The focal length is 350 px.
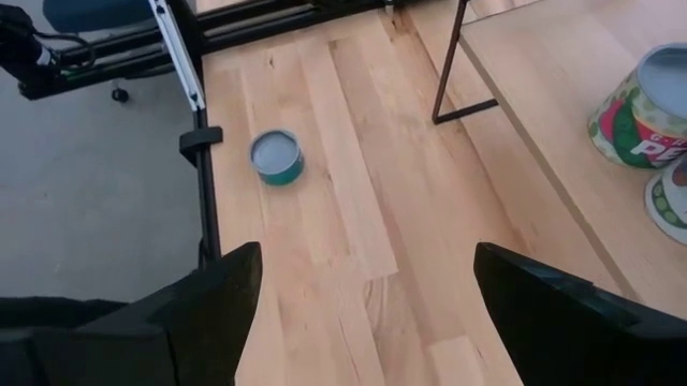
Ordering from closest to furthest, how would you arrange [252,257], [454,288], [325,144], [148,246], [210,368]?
1. [210,368]
2. [252,257]
3. [454,288]
4. [325,144]
5. [148,246]

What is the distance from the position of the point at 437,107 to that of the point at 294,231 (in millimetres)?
232

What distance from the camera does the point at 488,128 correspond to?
44.7 cm

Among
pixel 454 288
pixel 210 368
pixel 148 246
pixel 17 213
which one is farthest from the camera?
pixel 17 213

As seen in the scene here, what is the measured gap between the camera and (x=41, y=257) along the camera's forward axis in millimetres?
1364

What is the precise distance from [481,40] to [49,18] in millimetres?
1734

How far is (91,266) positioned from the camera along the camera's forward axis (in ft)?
4.343

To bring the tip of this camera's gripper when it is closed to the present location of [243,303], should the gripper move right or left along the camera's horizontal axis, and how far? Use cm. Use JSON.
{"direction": "left", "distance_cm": 3.6}

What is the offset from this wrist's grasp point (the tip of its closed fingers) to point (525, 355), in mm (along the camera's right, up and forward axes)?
(34, -21, -25)

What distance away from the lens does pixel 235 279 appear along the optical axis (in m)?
0.084

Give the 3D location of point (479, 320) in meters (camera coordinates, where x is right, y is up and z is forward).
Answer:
(0.141, -0.128, 0.358)

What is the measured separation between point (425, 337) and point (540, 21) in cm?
32.3

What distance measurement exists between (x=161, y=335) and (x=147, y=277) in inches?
56.29

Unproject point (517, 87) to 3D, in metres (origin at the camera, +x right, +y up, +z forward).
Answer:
(0.149, 0.092, 0.294)

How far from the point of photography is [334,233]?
412 millimetres

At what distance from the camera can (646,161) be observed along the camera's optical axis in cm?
23.9

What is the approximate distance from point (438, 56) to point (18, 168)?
1.931m

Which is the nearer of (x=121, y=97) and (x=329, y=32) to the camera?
(x=329, y=32)

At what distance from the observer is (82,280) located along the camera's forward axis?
130.2 cm

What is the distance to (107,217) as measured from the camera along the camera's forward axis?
1.410 metres

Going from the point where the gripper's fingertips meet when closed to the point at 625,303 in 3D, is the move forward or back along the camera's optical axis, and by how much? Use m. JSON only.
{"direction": "back", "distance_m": 0.042}

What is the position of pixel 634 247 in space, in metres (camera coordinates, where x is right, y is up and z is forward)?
(0.197, -0.035, 0.233)

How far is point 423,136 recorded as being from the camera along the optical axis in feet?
1.485

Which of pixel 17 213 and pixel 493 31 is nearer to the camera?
pixel 493 31

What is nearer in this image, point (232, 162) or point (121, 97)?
point (232, 162)

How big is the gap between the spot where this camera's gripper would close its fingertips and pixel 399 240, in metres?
0.298

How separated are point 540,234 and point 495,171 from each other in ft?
0.290
